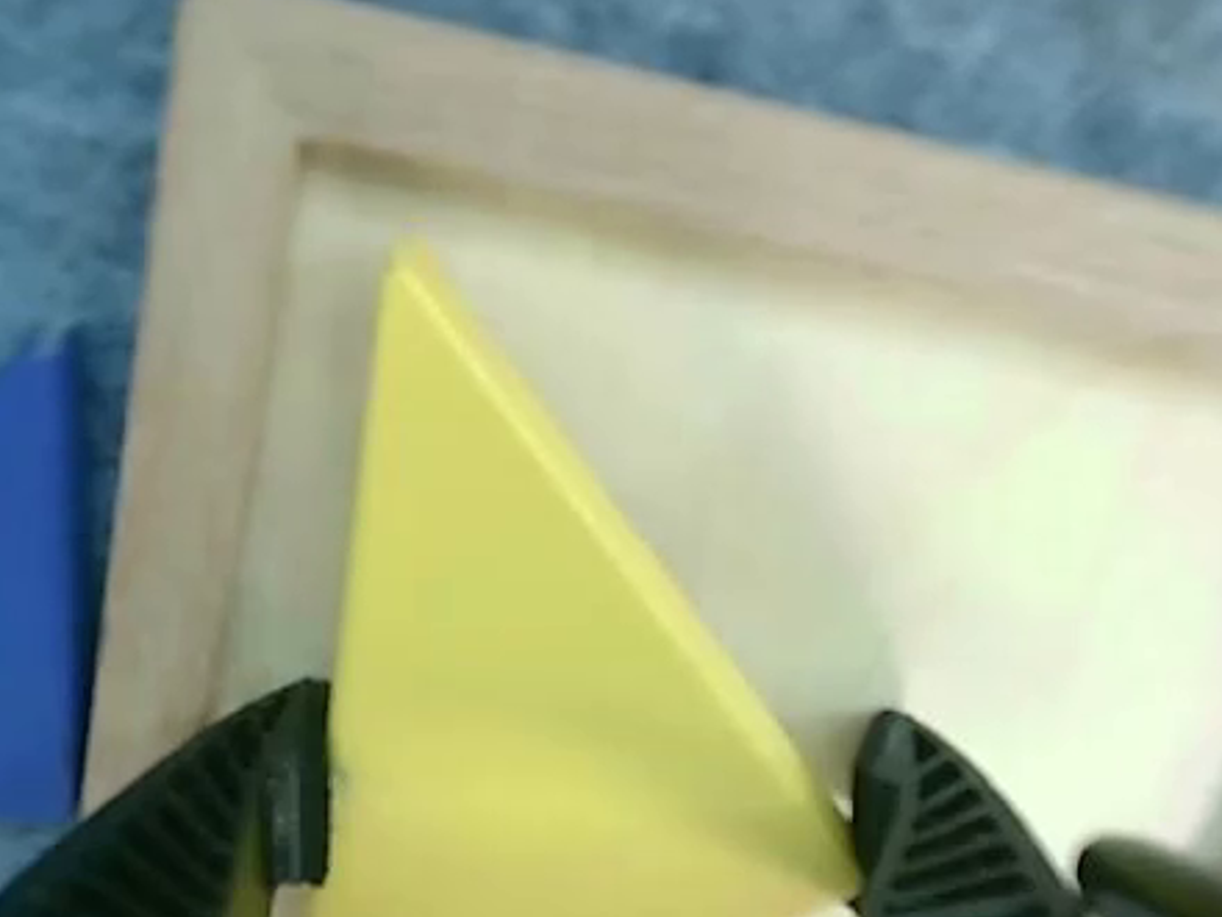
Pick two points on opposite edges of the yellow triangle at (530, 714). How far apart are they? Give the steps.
True size ≈ 3.9 cm
Edges: (337, 692), (789, 745)
Apparent size = sqrt((789 - 337)^2 + (745 - 692)^2) = 455 px
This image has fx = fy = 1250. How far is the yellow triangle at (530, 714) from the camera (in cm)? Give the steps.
Depth = focal length * true size / apparent size = 1250 * 3.9 / 455 = 10.7 cm
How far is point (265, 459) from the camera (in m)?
0.107
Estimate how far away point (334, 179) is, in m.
0.096
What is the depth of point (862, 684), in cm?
11.8
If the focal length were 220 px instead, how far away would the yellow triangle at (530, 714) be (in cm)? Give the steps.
Depth = focal length * true size / apparent size = 220 * 3.9 / 455 = 1.9 cm
